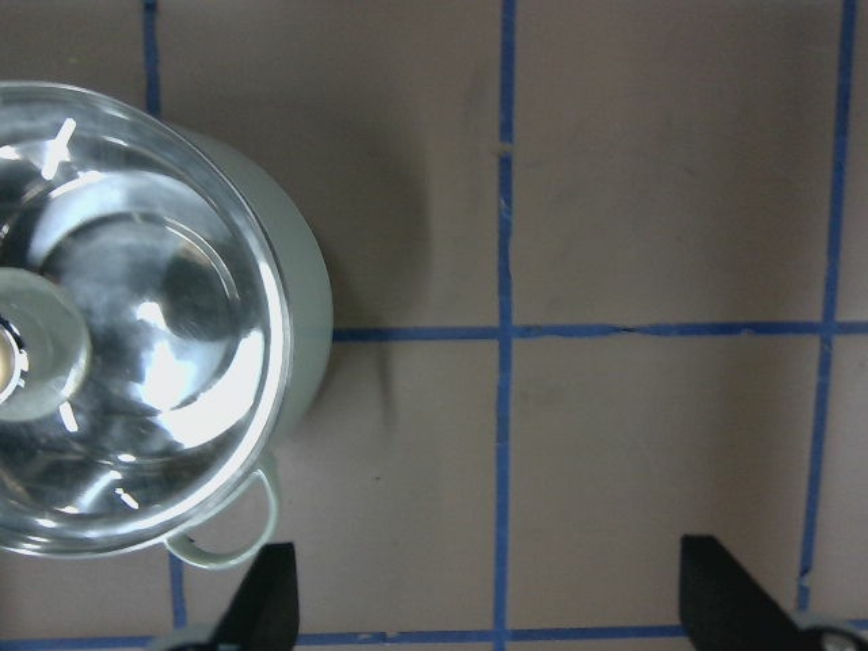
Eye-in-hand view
Would lining up on the lid near (145, 345) mean heading right? Return a boolean.
Answer: false
If I'm looking through this camera, how far away is the lid near (145, 345)?
Answer: 15.9 inches
